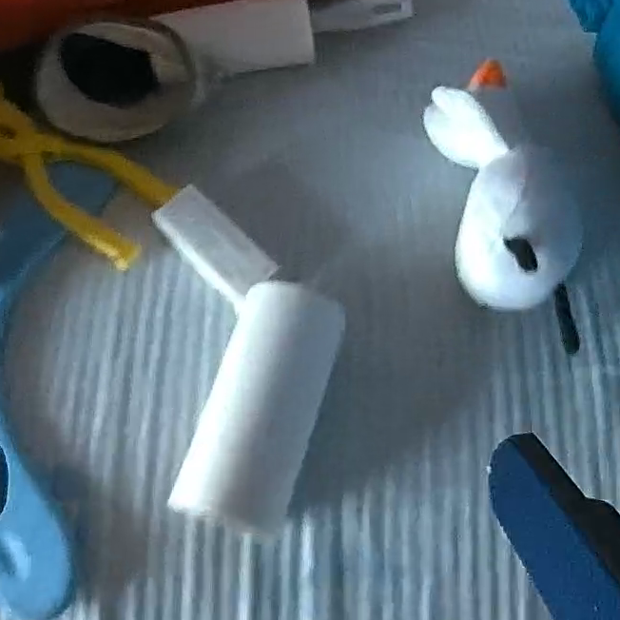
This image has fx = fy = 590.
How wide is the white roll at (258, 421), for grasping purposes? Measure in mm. 43 millimetres.
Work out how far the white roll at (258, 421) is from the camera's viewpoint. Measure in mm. 215 millimetres.
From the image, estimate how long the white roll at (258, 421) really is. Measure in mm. 98 millimetres.
